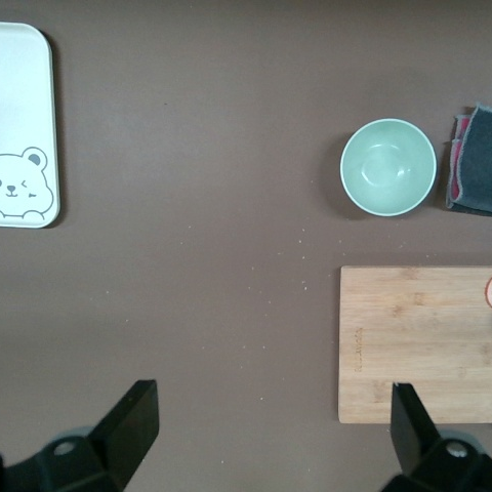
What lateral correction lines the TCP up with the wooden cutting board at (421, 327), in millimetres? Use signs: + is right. 182
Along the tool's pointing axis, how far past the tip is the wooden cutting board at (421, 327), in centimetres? 39.4
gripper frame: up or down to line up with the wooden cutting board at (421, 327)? down
